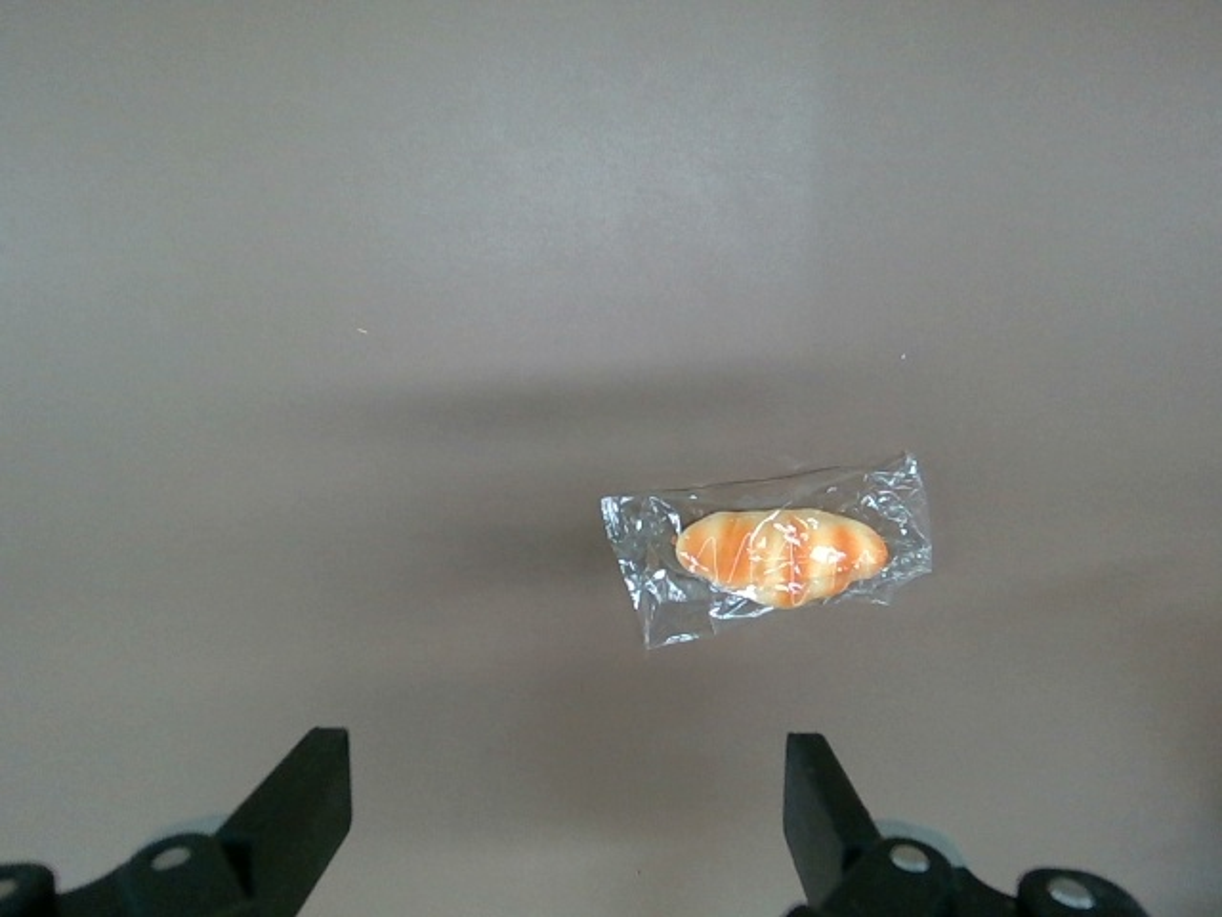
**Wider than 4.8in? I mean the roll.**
no

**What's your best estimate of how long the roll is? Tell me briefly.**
The longest side of the roll is approximately 5in.

